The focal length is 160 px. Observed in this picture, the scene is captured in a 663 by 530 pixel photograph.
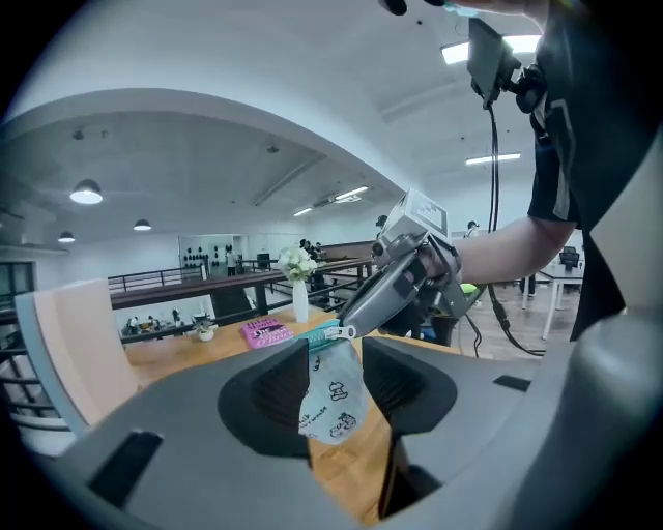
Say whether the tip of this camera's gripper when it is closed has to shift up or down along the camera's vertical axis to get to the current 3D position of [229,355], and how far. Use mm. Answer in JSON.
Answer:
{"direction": "down", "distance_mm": 272}

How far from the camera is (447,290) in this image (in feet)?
0.500

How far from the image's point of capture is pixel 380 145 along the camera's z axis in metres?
2.019

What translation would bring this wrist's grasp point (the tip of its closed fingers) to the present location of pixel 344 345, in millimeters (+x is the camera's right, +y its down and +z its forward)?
(2, 17, 15)

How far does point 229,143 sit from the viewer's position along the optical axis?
86.18 inches

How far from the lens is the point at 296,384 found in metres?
0.080

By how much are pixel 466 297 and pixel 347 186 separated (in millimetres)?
5270

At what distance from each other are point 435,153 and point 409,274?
4.599m

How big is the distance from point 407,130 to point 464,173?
2.359m

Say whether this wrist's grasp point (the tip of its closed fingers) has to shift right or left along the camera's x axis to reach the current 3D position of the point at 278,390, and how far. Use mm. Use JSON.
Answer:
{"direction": "left", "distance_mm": 35}

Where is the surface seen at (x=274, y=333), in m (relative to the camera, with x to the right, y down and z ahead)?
(-0.231, 0.280, 0.569)

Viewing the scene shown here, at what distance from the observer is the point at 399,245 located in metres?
0.173

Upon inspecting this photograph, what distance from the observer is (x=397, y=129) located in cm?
237.8

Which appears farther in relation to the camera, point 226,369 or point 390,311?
point 390,311

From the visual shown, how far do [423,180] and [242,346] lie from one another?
5139 mm

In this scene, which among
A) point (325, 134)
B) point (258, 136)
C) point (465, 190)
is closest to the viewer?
point (325, 134)

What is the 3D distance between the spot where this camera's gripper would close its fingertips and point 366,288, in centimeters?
9.4

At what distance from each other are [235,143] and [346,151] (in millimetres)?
2388

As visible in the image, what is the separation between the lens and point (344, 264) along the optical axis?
4.821 feet

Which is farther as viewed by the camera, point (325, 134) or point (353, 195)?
point (353, 195)

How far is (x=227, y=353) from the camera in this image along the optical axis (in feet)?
1.499

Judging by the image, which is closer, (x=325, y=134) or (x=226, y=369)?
(x=226, y=369)

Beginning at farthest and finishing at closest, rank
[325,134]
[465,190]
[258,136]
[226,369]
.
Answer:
[465,190], [258,136], [325,134], [226,369]

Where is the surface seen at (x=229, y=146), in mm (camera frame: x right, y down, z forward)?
(-1980, -2254, 2273)

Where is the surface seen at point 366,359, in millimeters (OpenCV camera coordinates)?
(21, 61, 89)

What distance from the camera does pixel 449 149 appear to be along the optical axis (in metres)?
2.697

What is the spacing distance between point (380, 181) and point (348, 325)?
2.574m
